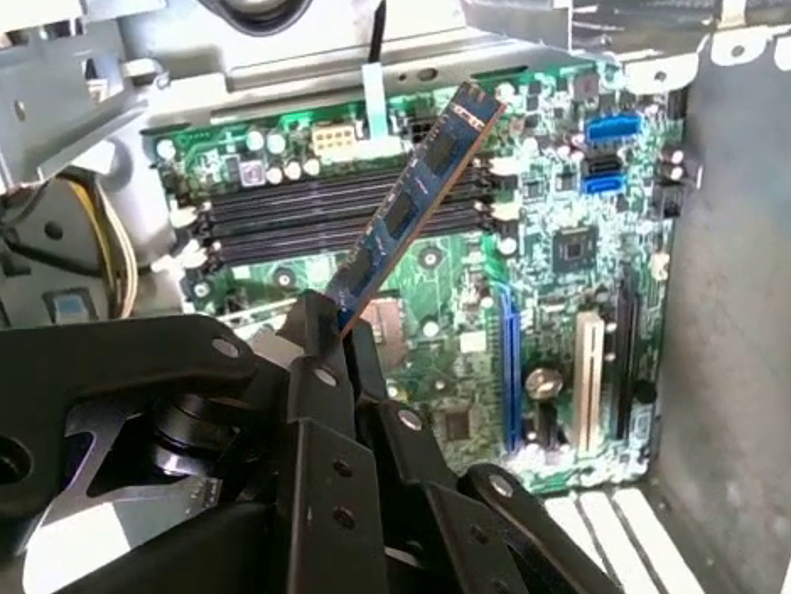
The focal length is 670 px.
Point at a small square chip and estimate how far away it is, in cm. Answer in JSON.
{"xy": [572, 245], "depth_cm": 33.0}
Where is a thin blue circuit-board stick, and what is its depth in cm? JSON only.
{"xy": [434, 169], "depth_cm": 14.3}
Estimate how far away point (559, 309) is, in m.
0.35
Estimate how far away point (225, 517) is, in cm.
8.3
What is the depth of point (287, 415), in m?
0.10
